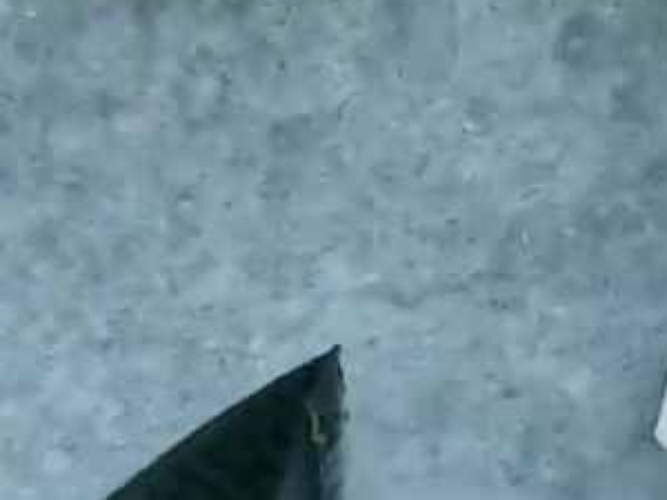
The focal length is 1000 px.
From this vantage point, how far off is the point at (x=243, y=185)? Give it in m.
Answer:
Roughly 0.155 meters.
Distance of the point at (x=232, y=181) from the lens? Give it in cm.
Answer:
The depth is 15.5 centimeters.
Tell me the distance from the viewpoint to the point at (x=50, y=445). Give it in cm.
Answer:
It's roughly 16.7 centimeters from the lens.
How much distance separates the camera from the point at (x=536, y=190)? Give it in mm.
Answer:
I'd say 147 millimeters.
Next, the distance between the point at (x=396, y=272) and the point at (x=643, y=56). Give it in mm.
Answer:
Best guess: 48 millimeters.
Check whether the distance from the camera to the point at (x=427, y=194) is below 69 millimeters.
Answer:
Nope
